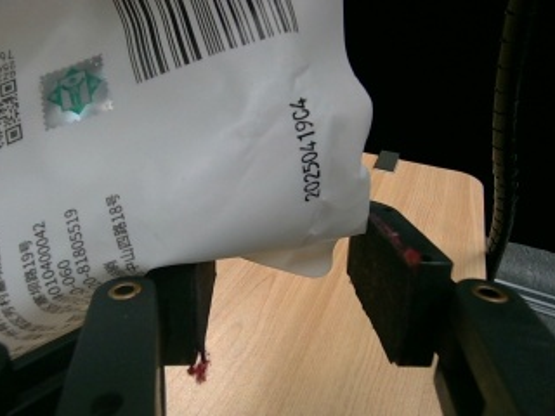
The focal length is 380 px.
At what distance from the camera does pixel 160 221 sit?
0.237 ft

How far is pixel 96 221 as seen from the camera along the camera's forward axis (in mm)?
74

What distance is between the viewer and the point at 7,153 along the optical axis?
0.08m

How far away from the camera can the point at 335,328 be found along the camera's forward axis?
0.23 metres

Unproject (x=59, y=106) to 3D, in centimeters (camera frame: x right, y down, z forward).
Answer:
(-4.7, -2.2, 7.7)

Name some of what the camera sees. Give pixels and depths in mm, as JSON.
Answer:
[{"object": "pouch", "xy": [139, 130], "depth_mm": 80}]

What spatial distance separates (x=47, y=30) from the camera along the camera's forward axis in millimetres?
78

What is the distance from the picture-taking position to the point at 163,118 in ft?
0.25

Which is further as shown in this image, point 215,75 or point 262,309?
point 262,309

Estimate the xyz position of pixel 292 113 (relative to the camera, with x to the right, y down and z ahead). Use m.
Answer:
(0.003, -0.018, 0.074)

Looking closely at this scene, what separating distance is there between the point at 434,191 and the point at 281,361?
0.785ft

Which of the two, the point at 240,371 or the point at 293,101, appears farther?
the point at 240,371

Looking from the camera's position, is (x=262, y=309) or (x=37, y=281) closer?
(x=37, y=281)

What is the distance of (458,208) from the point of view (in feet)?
1.14

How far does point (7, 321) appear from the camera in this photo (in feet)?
0.23

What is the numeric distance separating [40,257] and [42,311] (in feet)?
0.05
